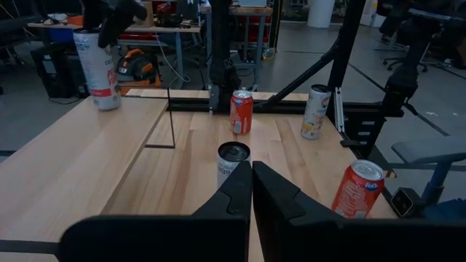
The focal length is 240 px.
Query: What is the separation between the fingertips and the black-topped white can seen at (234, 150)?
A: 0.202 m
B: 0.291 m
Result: B
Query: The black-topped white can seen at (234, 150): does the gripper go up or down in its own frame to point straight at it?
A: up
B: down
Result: B
